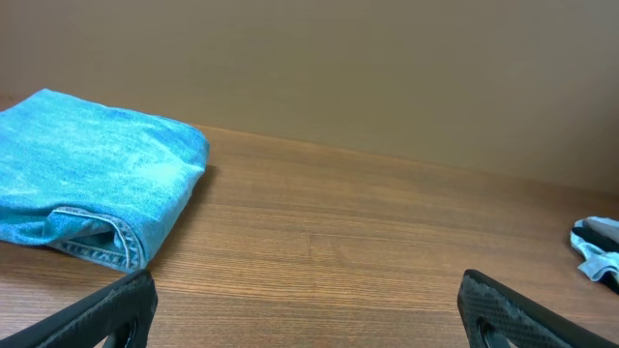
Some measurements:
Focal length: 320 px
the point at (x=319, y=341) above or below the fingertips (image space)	below
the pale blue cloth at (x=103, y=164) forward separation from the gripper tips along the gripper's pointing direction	23.3 cm
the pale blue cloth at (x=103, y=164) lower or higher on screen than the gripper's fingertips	higher
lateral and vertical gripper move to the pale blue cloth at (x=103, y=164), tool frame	left 22.1 cm; down 6.5 cm
